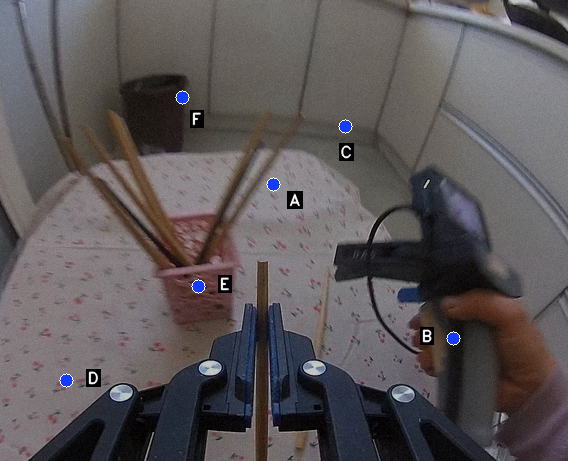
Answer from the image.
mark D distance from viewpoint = 20.5 cm
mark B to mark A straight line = 40.3 cm
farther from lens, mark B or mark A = Mark A
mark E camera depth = 25.4 cm
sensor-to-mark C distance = 129.9 cm
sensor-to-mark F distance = 89.7 cm
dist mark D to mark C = 138.5 cm
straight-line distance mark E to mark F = 87.9 cm
